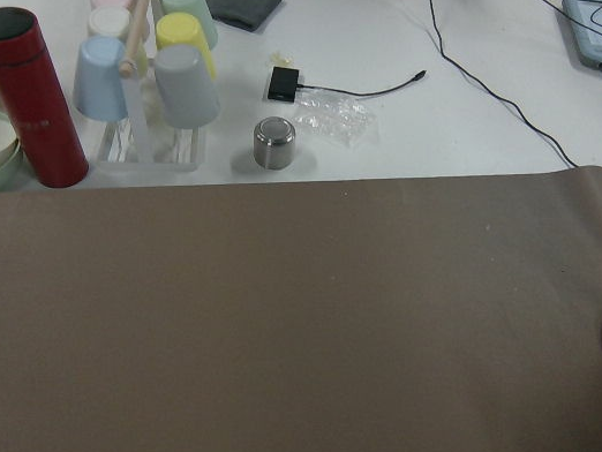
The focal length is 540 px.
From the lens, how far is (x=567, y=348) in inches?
19.87

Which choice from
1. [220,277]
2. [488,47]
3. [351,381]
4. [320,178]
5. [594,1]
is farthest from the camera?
[594,1]

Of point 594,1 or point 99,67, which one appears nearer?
point 99,67

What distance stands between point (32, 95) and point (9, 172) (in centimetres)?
13.5

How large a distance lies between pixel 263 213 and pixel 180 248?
0.093 m

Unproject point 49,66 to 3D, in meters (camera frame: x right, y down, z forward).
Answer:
(-0.266, -0.169, 0.576)

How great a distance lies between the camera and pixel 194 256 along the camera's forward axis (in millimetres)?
535

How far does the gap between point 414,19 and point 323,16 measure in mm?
175

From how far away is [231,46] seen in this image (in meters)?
0.909

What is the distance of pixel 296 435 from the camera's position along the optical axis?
44.1 centimetres

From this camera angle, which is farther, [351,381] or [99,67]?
[99,67]

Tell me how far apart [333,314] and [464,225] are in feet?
0.611

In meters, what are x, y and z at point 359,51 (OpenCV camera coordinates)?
(0.102, -0.306, 0.932)

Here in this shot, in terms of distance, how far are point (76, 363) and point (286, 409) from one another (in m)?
0.182

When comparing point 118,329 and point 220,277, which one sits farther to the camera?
point 220,277

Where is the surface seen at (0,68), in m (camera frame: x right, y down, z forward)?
(-0.298, -0.157, 0.542)

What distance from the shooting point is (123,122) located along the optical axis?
76.0cm

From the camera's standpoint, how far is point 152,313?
49.6 cm

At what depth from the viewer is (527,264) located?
22.03 inches

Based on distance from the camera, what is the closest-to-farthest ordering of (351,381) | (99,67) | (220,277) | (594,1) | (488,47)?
(351,381), (220,277), (99,67), (488,47), (594,1)

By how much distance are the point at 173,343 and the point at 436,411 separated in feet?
0.778

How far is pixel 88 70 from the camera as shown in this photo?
618 mm

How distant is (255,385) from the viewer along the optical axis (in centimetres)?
46.3
